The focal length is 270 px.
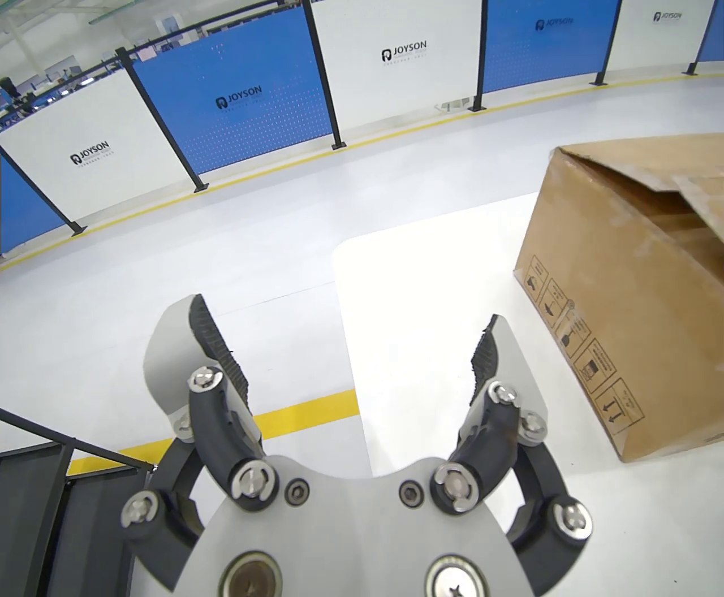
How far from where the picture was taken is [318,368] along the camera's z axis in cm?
111.3

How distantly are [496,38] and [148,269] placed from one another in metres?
3.408

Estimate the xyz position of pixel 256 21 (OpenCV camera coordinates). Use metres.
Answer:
(-0.706, -2.105, 1.854)

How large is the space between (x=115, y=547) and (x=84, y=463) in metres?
0.496

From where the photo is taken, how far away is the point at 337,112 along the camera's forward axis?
7.847ft

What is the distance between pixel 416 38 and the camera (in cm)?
210.3

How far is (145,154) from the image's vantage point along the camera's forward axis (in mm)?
2317

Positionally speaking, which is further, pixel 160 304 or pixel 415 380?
pixel 160 304

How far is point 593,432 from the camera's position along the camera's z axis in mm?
230

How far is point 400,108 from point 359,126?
0.417 metres

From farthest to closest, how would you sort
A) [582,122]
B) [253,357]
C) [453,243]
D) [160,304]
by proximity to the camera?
[582,122]
[160,304]
[253,357]
[453,243]

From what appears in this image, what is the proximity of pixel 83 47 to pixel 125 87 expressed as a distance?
2.468 meters

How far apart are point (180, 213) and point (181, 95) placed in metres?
0.946

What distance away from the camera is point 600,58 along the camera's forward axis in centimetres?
240.1

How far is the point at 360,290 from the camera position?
0.395 m

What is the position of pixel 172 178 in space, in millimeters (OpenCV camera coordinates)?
(-1706, -1209, 2503)

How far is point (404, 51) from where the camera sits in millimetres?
2158

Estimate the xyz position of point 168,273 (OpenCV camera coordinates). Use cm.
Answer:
(-116.5, -19.9, 169.3)

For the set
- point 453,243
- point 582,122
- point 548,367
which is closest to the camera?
point 548,367

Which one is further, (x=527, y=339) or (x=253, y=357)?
(x=253, y=357)

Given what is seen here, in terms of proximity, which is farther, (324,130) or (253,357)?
(324,130)

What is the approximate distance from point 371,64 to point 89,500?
10.473 feet

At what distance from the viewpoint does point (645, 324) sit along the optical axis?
0.574ft
